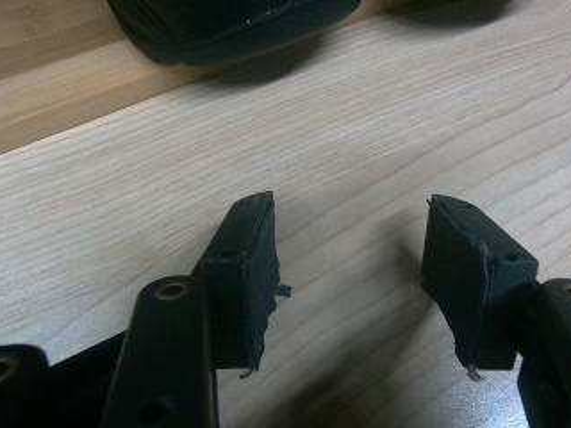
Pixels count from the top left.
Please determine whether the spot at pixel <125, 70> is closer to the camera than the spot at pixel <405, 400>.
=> No
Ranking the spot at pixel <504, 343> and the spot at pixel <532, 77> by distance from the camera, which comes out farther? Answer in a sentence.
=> Between the spot at pixel <504, 343> and the spot at pixel <532, 77>, the object deeper in the scene is the spot at pixel <532, 77>.
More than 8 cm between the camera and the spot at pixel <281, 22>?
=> Yes
